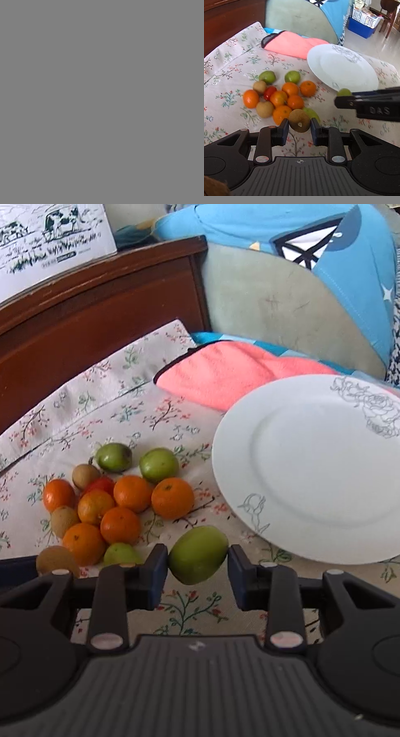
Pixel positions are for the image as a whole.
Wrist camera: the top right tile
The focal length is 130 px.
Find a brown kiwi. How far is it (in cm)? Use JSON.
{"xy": [299, 121], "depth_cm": 13.8}
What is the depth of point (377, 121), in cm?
23.6
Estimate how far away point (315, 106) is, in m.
0.243
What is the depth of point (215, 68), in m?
0.270
